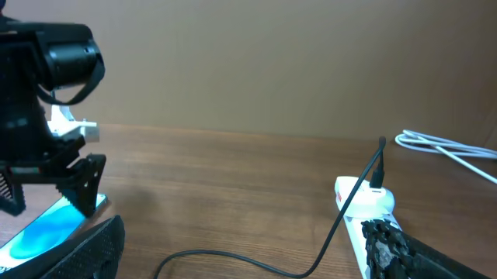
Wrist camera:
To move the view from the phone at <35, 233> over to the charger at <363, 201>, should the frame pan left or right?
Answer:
right
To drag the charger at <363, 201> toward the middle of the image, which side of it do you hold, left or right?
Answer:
left
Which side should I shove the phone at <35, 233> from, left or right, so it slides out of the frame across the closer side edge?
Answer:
right
